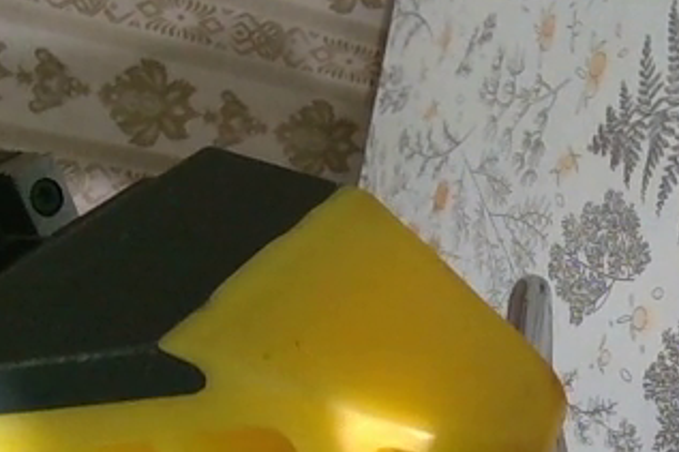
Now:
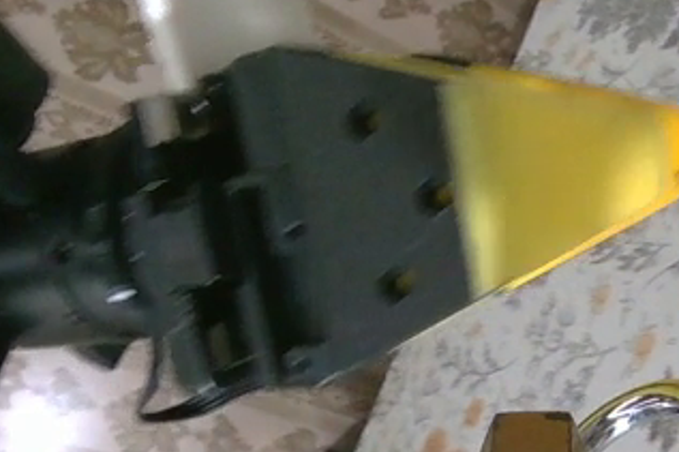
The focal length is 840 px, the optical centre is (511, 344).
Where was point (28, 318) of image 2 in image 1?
moved
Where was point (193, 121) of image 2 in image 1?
moved
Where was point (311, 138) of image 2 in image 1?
moved
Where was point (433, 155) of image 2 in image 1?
moved
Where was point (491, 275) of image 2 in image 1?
moved
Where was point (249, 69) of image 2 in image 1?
moved
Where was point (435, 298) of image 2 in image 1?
moved
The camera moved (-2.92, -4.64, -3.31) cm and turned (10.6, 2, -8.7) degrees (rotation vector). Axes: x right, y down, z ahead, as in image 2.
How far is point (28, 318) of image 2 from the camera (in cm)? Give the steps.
Match in image 1: it moved, so can't triangulate
Depth ≈ 21.3 cm
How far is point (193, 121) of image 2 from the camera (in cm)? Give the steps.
Match in image 1: it moved, so can't triangulate
Depth ≈ 16.1 cm
